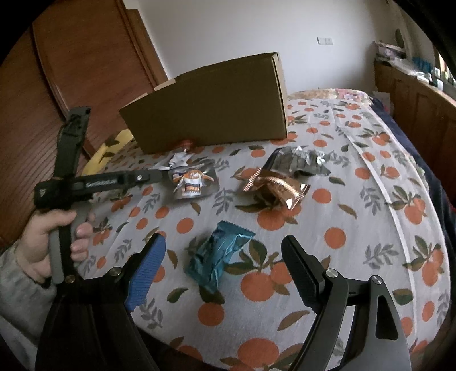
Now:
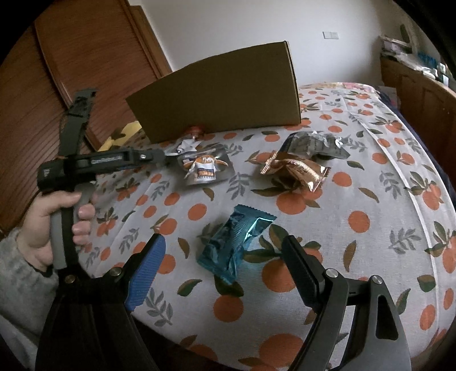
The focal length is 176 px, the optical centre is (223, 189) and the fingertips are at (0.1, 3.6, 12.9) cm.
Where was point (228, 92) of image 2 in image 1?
[217, 107]
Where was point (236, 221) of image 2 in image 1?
[217, 238]
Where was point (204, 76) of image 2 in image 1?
[194, 91]
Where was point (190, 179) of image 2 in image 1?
[178, 194]
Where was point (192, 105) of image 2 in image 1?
[183, 119]
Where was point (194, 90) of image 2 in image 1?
[185, 104]
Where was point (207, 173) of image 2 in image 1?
[194, 188]
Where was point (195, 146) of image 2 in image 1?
[186, 160]
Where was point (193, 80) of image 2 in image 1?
[183, 95]
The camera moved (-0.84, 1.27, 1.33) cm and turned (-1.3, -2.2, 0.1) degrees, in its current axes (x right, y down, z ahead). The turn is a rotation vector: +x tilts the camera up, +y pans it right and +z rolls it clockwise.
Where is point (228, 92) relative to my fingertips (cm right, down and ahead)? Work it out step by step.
In image 1: (217, 107)
Lens distortion: too large to triangulate
Depth by eye: about 22.3 cm
Right of the camera: about 0.8 cm
Down from the camera: about -13.7 cm
Offset = (right, down, depth) - fingertips = (0.8, -13.7, 22.3) - (0.1, 3.6, 12.9) = (0.7, -17.3, 9.4) cm
Between the fingers? no
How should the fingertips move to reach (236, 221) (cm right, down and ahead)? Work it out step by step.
In image 1: (217, 238)
Lens distortion: too large to triangulate
Depth by eye: about 12.5 cm
Right of the camera = (x - centre x) * depth / focal length = (236 - 223) * 12.5 / 176 = 0.9 cm
Down from the camera = (y - centre y) * depth / focal length = (221 - 189) * 12.5 / 176 = 2.3 cm
Offset = (right, down, depth) - fingertips = (0.9, 2.3, 12.5) - (0.1, 3.6, 12.9) = (0.8, -1.3, -0.4) cm
Between the fingers? maybe
